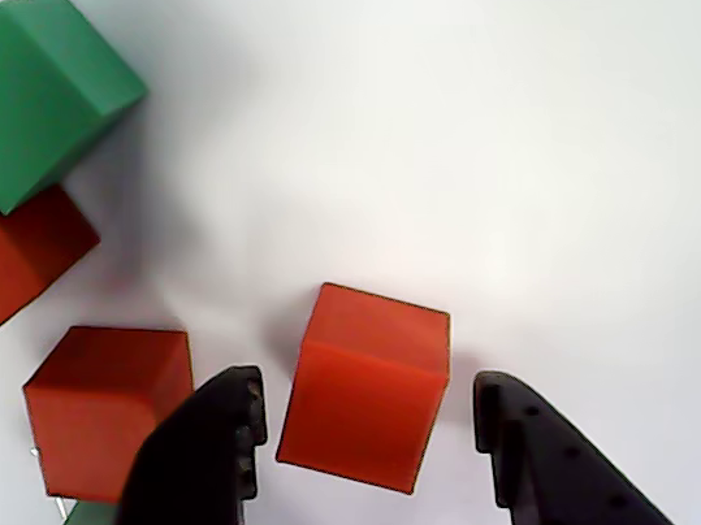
[request] How far back from the lens is point (89,371)?
[reply] Its depth is about 105 mm.
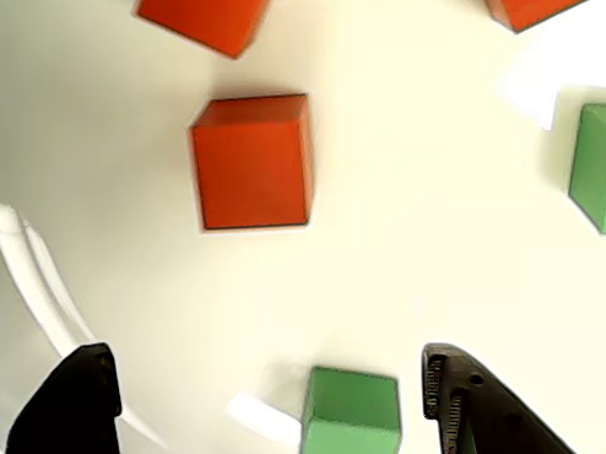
[request] How far back from the lens is point (293,173)?
[reply] Its depth is about 131 mm.
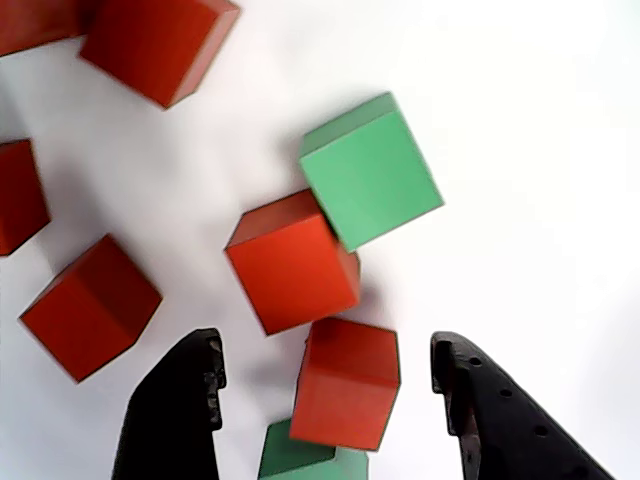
[request] How far back from the lens is point (341,423)?
[reply] Its depth is about 119 mm.
